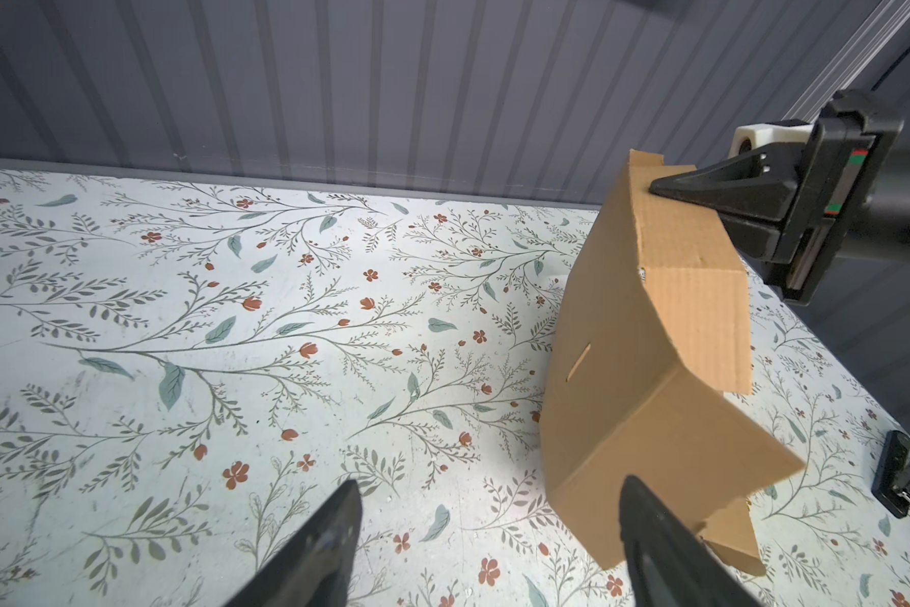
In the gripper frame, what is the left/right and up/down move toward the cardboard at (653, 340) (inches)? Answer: 2.9 in right, then 0.2 in up.
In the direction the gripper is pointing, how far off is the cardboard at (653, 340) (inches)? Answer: 2.6 in.
